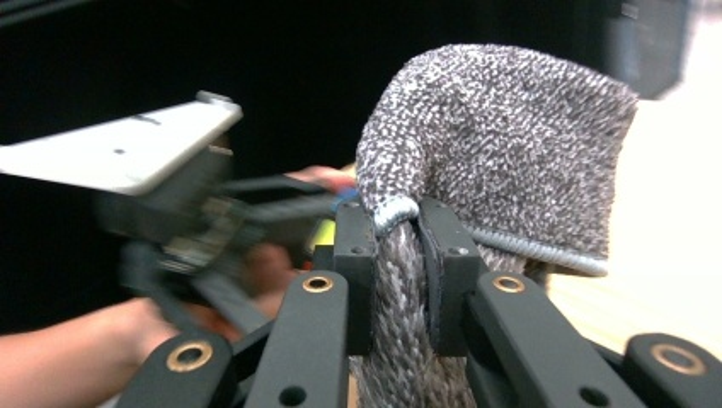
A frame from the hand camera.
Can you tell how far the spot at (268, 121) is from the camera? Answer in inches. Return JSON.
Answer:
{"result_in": 41.4}
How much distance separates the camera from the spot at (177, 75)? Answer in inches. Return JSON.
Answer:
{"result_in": 35.7}
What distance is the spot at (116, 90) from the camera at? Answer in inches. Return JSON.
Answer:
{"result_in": 33.4}
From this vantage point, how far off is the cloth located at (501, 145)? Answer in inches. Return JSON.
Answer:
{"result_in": 4.3}
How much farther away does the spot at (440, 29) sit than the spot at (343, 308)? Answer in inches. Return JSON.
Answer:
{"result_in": 50.5}
